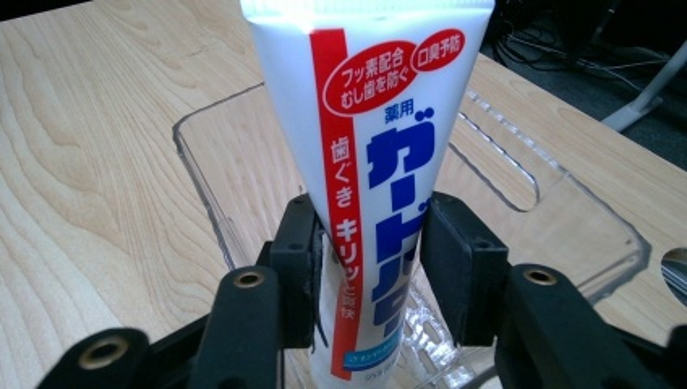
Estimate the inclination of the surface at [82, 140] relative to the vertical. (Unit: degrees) 90 degrees
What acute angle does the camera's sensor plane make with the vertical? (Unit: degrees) 53 degrees
